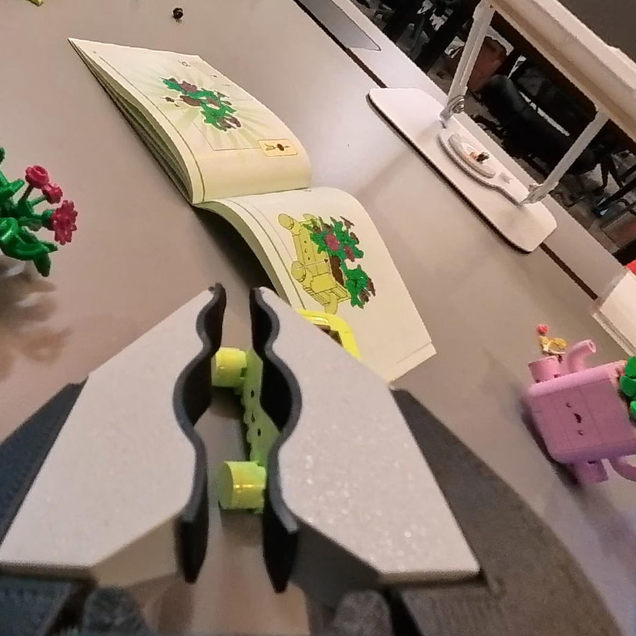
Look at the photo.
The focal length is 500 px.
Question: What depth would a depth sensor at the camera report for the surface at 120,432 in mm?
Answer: 79 mm

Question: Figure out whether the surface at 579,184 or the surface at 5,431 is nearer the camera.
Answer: the surface at 5,431

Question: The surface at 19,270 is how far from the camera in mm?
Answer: 174 mm

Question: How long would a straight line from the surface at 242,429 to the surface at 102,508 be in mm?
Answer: 129 mm

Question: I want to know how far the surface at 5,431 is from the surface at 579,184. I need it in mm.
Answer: 4312 mm

